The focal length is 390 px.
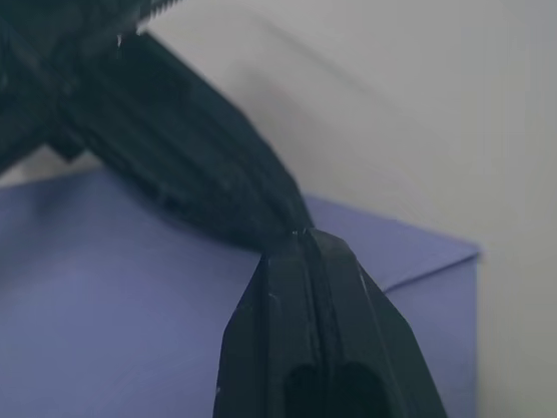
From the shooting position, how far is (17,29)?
0.281 ft

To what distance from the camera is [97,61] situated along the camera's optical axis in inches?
4.03

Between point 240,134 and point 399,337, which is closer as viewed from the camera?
point 399,337

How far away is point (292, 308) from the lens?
0.064m

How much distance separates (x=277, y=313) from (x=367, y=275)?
0.071 feet

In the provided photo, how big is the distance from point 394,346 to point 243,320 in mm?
24

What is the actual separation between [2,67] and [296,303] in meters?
0.088

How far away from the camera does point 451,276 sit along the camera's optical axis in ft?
0.367

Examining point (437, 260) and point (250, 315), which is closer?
point (250, 315)

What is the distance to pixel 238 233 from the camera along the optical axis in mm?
98

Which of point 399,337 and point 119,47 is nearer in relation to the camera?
point 399,337

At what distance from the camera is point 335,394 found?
5.8 cm

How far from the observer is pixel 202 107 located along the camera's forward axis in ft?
0.346

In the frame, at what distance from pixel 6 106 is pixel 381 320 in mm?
103

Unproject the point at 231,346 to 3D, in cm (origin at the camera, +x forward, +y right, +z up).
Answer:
(6.2, -0.7, -2.1)

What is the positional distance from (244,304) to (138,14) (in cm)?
8.4

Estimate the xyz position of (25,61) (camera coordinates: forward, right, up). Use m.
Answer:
(0.090, -0.060, 0.035)

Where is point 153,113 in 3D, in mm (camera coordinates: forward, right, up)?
(102, -33, 25)

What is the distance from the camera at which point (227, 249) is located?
0.112 meters

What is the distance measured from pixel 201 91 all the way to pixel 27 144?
0.048 meters

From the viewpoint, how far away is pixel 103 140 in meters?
0.100
